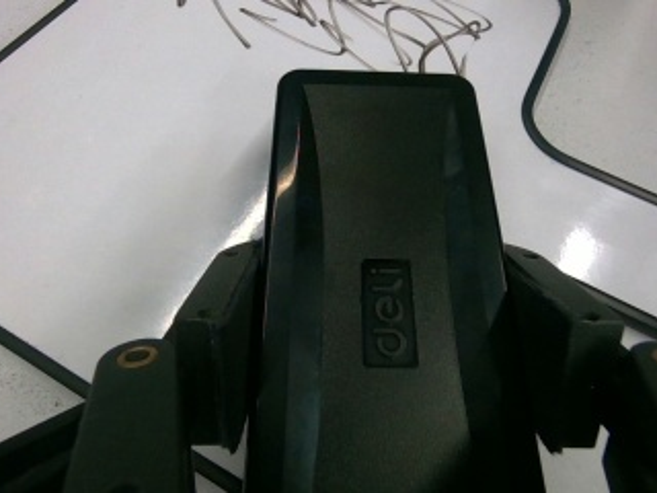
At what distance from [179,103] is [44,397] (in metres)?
0.091

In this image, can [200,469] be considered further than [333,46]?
No

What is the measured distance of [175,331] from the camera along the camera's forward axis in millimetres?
64

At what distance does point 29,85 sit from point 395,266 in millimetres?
138

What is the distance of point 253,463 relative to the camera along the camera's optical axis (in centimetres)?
6.6

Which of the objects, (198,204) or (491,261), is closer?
(491,261)

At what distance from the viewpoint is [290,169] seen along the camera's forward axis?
8.7 cm

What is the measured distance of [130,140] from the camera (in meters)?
0.136

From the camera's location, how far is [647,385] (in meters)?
0.055

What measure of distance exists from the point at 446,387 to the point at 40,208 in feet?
0.388

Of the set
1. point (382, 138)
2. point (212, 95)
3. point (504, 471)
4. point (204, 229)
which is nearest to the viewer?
point (504, 471)

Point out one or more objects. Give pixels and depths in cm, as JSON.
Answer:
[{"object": "black eraser", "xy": [378, 298], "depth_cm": 7.6}]

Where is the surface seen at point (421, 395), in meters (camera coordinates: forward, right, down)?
(0.070, 0.015, 0.023)

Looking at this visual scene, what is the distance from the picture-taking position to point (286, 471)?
0.064 m

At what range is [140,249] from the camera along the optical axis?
12.1 centimetres

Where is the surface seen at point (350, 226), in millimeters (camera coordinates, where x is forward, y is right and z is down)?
(82, 4, -4)

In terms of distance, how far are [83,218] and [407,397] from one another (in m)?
0.102

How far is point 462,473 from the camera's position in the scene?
0.214 feet
